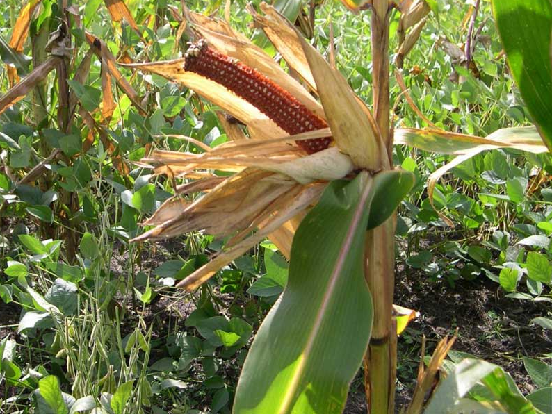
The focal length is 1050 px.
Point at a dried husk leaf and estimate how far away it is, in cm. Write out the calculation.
Pixel: (329, 92)
Opposite edges: (262, 4), (380, 168)
Size in pixels = √((380 - 262)² + (168 - 4)²) = 202 px
Real size ≈ 19.0 cm
Distance = focal length × real size / size in pixels = 1050 × 19.0 / 202 = 98.8 cm
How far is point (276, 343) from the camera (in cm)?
94.6
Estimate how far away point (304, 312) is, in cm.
95.6
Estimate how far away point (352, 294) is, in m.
0.944
